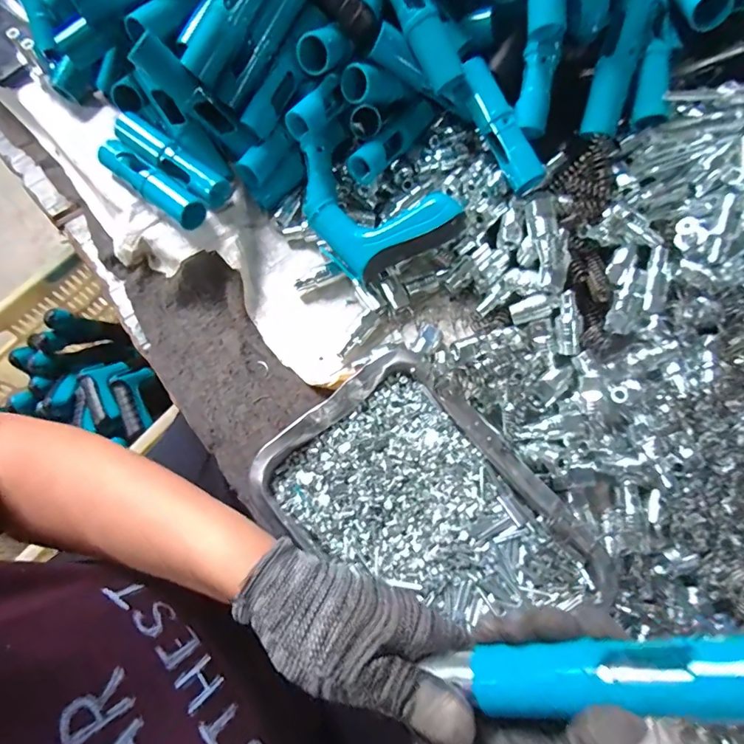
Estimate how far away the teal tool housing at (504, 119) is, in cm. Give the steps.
Endpoints: (464, 62), (532, 188)
Actual size ≈ 12.7 cm
Size in pixels = √((532 - 464)² + (188 - 62)²) = 143 px
Focal length ≈ 470 px
Distance from the camera = focal length · actual size / size in pixels = 470 · 12.7 / 143 = 41.7 cm
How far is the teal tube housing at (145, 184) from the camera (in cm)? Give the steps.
Endpoints: (100, 146), (203, 222)
Actual size ≈ 12.1 cm
Size in pixels = √((203 - 100)² + (222 - 146)²) = 128 px
Distance from the camera = focal length · actual size / size in pixels = 470 · 12.1 / 128 = 44.4 cm
